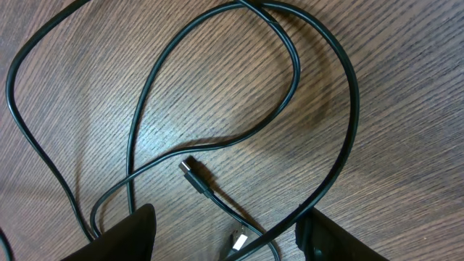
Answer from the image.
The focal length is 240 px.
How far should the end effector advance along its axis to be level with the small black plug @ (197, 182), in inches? Around 1.8 in.
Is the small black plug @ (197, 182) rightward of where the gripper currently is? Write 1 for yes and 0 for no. 0
